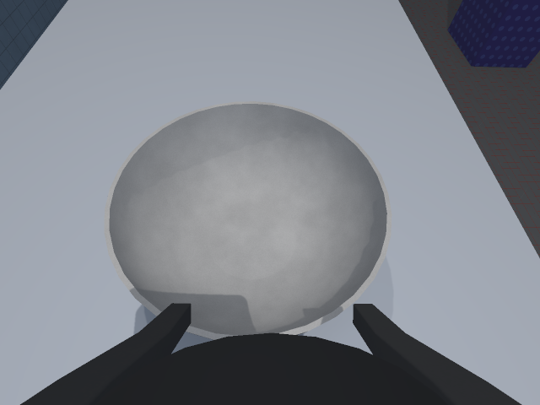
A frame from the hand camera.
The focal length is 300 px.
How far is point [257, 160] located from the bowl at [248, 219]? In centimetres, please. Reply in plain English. Approximately 5.6 cm.
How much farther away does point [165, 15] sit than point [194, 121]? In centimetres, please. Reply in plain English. Roughly 21.7 cm farther from the camera.
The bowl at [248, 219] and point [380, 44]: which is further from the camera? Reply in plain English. It would be point [380, 44].
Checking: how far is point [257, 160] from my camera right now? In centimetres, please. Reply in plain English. Around 28.0 cm.
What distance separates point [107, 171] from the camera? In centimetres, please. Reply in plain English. 29.4 cm, roughly.
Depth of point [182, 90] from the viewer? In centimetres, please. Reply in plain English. I'd estimate 36.6 cm.
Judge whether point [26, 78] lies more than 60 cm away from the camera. nope
